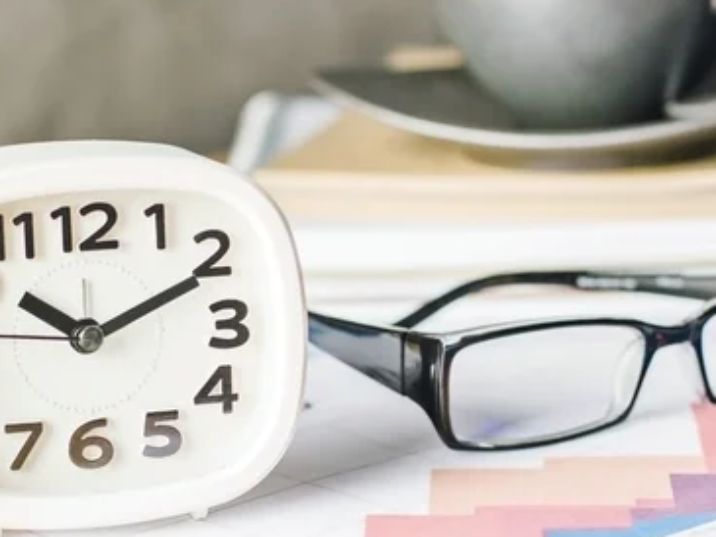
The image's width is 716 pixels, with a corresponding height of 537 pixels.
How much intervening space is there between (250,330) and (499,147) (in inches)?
11.6

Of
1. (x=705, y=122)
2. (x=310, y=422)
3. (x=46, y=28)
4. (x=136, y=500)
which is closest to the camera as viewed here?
(x=136, y=500)

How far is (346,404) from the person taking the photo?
1.98ft

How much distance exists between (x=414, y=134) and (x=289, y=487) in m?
0.36

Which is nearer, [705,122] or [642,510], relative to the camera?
[642,510]

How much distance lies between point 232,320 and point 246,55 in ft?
1.83

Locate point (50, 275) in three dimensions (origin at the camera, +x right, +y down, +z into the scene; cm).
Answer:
(-10, 0, 49)

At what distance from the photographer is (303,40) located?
1.08 metres

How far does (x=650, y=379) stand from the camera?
0.63 metres

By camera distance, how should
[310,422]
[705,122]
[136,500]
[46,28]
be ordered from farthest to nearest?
[46,28] > [705,122] > [310,422] > [136,500]

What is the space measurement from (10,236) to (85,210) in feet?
0.08

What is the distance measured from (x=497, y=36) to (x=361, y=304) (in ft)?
0.56

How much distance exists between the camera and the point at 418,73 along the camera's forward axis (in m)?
0.90

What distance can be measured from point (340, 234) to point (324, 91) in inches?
6.1

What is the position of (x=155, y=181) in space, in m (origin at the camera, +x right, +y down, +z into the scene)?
(-0.06, -0.03, 0.48)

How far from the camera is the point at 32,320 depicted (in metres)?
0.49

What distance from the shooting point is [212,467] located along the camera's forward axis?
0.50 m

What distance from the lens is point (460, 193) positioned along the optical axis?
73 cm

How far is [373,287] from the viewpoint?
0.70 meters

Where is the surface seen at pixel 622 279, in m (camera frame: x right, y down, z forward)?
(0.12, 0.00, 0.68)

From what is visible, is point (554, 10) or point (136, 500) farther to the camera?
point (554, 10)

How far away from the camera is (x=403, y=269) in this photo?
2.32ft

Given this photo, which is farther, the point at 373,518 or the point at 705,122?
the point at 705,122
